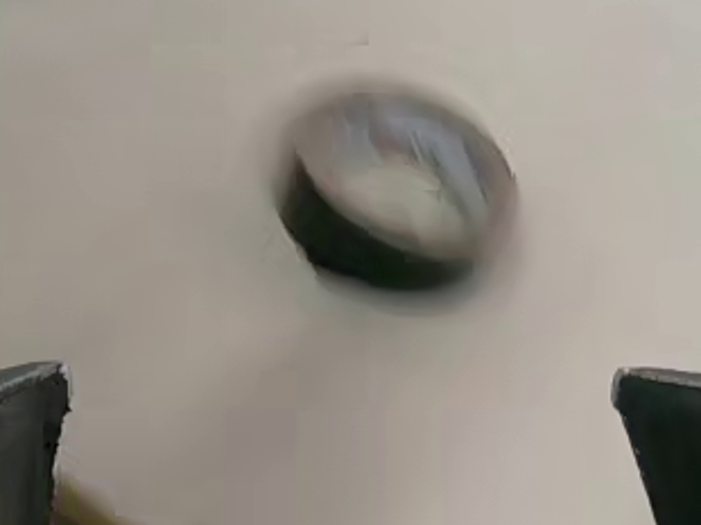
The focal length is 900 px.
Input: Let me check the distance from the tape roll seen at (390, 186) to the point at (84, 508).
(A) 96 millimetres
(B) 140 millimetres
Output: A
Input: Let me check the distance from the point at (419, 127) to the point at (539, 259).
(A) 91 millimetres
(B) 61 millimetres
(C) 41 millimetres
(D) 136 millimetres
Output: C
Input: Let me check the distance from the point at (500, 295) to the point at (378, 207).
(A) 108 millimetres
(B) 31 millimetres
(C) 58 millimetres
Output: B
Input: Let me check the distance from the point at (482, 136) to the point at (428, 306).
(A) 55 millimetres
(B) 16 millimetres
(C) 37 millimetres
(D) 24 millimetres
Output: A
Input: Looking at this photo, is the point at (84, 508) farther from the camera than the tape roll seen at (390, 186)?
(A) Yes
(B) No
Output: B
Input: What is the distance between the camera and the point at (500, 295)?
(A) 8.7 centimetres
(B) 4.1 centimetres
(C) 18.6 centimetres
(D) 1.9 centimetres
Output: C
